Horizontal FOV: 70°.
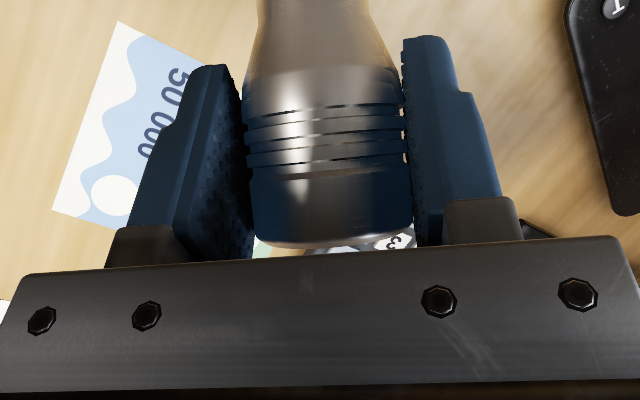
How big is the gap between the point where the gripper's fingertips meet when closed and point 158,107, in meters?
0.200

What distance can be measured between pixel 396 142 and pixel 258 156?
3.4 cm

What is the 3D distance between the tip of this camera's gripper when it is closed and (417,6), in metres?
0.194

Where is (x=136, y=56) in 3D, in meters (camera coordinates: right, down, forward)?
(-0.111, -0.087, 0.275)

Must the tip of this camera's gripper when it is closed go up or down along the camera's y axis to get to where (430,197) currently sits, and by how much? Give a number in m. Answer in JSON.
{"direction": "down", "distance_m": 0.026}

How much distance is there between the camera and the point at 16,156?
0.977 feet

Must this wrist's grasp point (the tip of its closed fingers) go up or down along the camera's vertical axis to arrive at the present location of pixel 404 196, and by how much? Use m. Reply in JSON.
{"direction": "down", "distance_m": 0.026}

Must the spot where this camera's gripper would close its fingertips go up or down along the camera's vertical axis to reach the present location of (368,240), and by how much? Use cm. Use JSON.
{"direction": "down", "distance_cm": 3.6}

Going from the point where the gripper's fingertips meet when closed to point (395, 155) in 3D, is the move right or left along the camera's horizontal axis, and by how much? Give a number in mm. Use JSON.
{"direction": "right", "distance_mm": 18}

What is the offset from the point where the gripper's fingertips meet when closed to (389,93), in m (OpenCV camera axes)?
(0.016, 0.001, -0.019)

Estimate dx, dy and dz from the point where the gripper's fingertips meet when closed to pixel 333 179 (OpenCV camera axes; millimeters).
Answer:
(2, 22, -24)

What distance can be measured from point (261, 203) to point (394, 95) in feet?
0.139

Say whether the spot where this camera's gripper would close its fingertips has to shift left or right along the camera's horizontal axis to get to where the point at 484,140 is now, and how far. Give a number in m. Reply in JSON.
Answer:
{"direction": "right", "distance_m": 0.030}

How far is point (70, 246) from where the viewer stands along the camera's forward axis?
34.2 centimetres

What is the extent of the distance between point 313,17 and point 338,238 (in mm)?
52

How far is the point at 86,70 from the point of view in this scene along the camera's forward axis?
0.905ft

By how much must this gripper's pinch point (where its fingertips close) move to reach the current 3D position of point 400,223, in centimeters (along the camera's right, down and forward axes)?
(1.9, 3.2, -1.6)

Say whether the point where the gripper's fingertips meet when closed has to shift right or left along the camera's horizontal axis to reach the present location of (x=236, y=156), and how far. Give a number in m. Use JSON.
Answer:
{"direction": "left", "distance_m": 0.023}

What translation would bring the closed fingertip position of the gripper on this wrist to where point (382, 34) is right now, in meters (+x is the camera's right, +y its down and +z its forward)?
(0.039, -0.080, 0.164)

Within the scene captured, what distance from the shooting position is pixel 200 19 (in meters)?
0.270
